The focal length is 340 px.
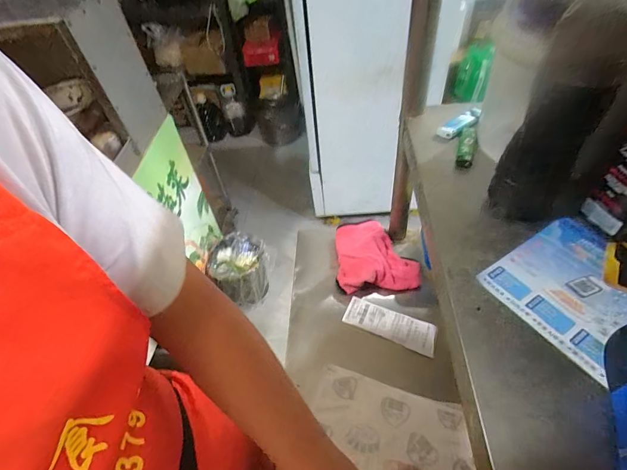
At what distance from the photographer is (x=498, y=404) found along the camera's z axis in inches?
10.34

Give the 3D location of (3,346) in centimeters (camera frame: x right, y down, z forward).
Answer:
(-15.4, 5.5, 17.0)

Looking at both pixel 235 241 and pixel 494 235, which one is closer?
pixel 494 235

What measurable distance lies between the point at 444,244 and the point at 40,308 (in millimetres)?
342

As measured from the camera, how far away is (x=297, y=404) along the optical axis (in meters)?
0.348

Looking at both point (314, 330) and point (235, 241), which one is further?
point (235, 241)

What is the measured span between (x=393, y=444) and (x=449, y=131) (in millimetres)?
431

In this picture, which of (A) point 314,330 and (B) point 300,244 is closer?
(A) point 314,330

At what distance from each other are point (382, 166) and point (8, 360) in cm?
162.2

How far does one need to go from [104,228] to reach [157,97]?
920 mm

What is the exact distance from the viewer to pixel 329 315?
2.055 feet

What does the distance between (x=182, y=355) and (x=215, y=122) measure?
6.452 ft

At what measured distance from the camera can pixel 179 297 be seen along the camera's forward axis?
0.343 m

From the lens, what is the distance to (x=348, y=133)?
1.586 meters

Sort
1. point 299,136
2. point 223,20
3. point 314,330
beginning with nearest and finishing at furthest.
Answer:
1. point 314,330
2. point 223,20
3. point 299,136

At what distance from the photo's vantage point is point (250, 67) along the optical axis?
1913 millimetres

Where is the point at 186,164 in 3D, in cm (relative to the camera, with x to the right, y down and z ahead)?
(-45.5, -25.1, 122.5)

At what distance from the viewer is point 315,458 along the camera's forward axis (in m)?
0.333

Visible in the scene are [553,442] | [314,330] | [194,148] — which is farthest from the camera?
[194,148]

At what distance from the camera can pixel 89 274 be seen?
203mm

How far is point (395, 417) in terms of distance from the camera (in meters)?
0.480

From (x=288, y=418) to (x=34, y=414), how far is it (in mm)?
214

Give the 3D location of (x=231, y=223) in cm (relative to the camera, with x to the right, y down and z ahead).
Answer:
(-44.6, -6.3, 186.8)
